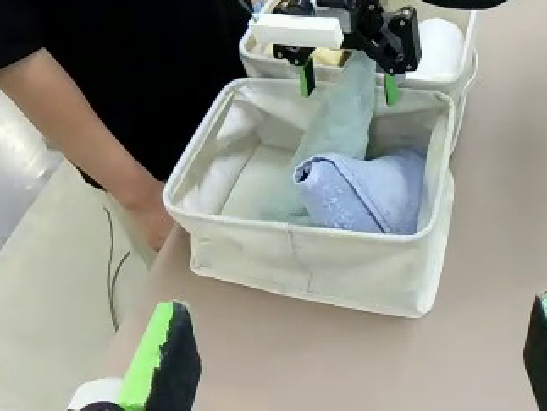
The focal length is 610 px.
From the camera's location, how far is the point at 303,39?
476mm

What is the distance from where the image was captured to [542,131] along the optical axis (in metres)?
0.780

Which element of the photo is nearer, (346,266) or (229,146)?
(346,266)

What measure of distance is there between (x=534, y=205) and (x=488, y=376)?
23.7 cm

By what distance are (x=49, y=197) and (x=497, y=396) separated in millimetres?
1817

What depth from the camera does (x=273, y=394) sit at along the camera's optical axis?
23.78 inches

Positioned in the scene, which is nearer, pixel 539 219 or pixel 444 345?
pixel 444 345

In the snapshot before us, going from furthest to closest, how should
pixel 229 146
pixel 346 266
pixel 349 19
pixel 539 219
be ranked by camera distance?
pixel 229 146
pixel 539 219
pixel 346 266
pixel 349 19

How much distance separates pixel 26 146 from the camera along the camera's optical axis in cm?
227.0

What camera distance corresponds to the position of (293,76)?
2.384 ft

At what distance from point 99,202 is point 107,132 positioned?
52.73 inches

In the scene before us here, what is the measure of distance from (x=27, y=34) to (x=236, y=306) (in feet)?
1.220

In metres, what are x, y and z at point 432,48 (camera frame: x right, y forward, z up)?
(0.206, 0.761, 0.204)

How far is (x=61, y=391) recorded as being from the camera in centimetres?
159.3

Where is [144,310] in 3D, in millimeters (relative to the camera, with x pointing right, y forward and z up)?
(-148, 686, -120)

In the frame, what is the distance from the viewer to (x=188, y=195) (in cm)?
69.7

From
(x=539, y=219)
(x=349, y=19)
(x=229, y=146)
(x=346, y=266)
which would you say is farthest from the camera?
(x=229, y=146)

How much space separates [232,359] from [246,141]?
29.0cm

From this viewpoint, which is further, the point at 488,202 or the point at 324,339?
the point at 488,202

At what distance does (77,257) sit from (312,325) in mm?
1402

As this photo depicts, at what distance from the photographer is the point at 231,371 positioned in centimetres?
62.6

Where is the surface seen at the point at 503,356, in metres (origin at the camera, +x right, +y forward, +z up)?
(0.234, 0.593, -0.161)

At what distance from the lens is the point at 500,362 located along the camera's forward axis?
1.932ft
